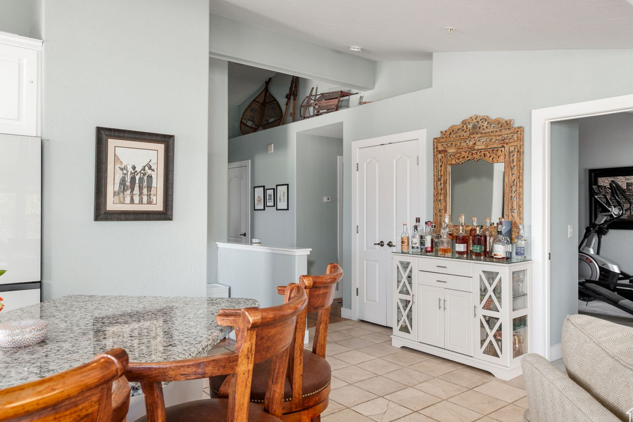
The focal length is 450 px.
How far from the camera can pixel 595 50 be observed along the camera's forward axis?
3403 millimetres

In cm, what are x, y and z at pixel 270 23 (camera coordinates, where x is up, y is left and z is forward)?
(175, 43, 419)

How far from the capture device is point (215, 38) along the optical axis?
415 centimetres

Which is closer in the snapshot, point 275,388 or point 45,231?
point 275,388

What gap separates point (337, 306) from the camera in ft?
20.7

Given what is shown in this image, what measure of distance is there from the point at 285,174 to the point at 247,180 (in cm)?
103

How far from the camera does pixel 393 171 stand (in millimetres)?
4949

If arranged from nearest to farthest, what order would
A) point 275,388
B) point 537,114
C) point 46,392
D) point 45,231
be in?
point 46,392 → point 275,388 → point 45,231 → point 537,114

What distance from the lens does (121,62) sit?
3239 mm

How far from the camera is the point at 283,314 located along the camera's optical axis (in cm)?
106

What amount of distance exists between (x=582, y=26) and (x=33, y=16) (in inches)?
148

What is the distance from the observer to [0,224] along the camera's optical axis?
2.66m

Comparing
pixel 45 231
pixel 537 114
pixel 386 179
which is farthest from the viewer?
pixel 386 179

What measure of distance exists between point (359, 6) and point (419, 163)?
1834mm

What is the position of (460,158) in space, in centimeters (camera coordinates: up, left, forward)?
(50, -138, 428)

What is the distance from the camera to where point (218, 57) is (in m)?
4.25

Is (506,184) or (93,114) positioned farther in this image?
(506,184)

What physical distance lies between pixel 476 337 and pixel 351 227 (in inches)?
85.5

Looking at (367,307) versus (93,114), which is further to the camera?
(367,307)

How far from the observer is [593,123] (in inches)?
258

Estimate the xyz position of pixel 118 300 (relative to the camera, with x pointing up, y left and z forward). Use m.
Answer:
(-0.37, 0.83, 1.89)

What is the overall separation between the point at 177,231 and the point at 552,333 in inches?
129

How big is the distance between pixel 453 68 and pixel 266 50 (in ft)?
6.05
